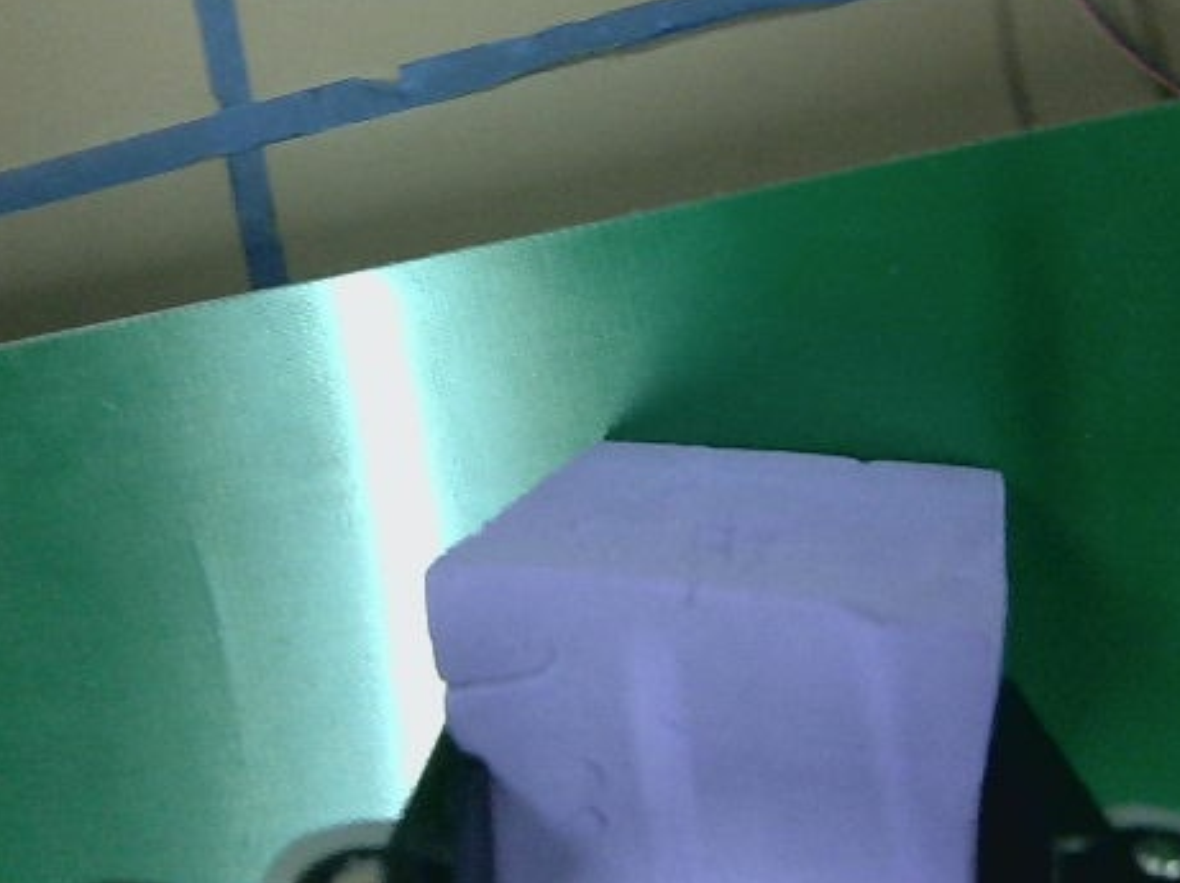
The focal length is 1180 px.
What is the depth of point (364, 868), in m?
0.11
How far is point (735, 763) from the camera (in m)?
0.12
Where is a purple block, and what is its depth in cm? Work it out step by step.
Location: (717, 661)
Opposite edges: (449, 685), (994, 685)
Size in pixels = 994 − 449 = 545 px
Real size ≈ 5.8 cm
Depth = focal length × real size ÷ size in pixels = 1180 × 5.8 ÷ 545 = 12.6 cm
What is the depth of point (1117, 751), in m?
0.17
